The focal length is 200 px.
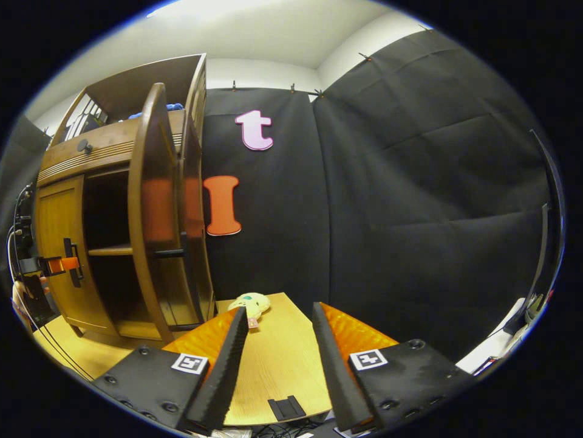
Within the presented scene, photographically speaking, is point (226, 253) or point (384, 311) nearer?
point (384, 311)

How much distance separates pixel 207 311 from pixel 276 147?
39.03 inches

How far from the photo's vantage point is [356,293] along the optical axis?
0.870 meters

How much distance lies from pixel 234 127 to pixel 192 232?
2.707 feet

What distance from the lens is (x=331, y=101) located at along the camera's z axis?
1.062 meters

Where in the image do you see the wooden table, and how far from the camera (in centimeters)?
(274, 365), 37.6 centimeters

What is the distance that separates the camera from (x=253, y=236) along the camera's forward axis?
1.003m

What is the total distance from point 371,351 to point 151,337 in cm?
58.0

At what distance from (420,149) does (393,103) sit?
301mm

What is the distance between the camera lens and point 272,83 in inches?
45.82

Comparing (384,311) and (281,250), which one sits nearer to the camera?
(384,311)

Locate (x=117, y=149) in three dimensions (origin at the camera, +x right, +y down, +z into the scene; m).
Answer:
(-0.425, -0.202, 0.306)

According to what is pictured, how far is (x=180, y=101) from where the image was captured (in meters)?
0.682

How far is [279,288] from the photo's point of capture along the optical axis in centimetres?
102.2

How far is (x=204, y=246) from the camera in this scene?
29.45 inches

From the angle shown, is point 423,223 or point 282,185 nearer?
point 423,223

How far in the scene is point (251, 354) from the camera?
1.401 feet

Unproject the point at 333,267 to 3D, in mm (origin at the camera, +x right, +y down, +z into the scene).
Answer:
(235, 307, 1035)
